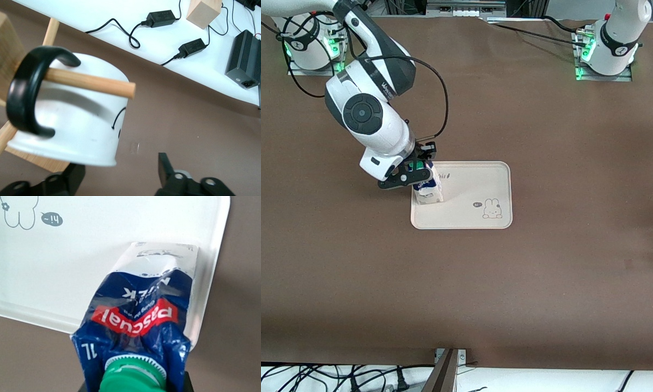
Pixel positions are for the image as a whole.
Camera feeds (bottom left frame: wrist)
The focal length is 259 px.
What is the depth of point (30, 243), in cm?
33.1
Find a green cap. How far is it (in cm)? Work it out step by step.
Location: (132, 387)
Edge pixels: (99, 388), (164, 388)
Apparent size = 164 − 99 = 65 px
True size ≈ 2.9 cm
Distance from the camera = focal length × true size ÷ apparent size = 259 × 2.9 ÷ 65 = 11.6 cm
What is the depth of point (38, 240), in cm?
32.8
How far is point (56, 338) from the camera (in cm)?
36.4
